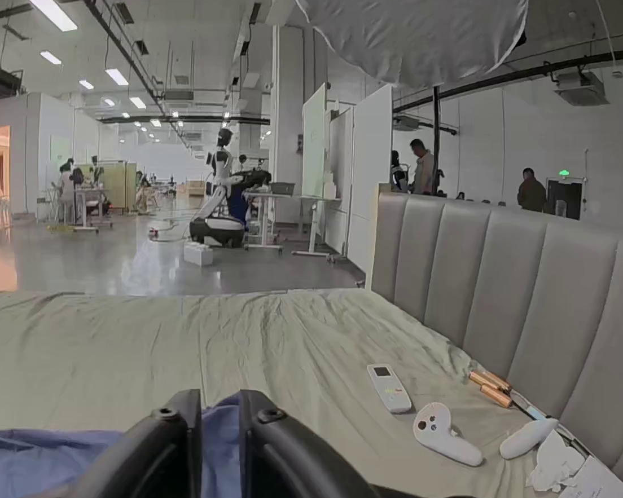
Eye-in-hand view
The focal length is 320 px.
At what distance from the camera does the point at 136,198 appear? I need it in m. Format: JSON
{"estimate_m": 5.98}

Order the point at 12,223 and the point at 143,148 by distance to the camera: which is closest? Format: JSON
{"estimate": "point at 12,223"}

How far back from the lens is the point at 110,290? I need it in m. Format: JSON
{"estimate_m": 2.22}

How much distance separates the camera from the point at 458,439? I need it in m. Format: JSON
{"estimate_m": 0.40}

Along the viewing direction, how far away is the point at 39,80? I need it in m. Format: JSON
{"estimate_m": 4.76}

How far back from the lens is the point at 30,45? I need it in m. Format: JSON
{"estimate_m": 4.08}

